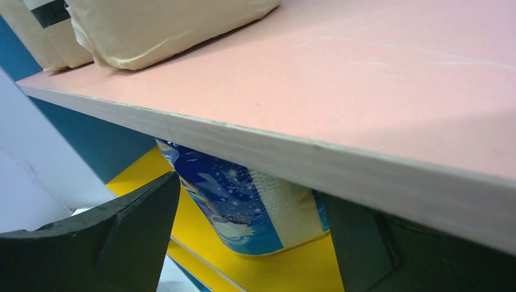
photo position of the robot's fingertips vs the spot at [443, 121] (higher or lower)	lower
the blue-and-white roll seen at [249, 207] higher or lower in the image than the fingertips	lower
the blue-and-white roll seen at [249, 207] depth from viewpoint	12.8 cm
